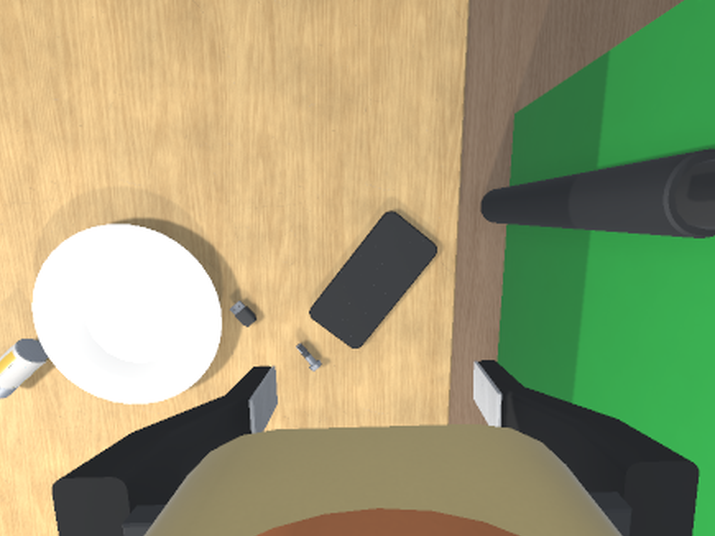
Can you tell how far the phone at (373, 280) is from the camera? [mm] 420 mm
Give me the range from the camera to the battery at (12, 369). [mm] 417 mm
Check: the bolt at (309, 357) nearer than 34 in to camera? yes
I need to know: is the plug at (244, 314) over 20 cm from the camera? yes
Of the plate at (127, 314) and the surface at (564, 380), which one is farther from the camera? the surface at (564, 380)
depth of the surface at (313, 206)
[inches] 16.5 in
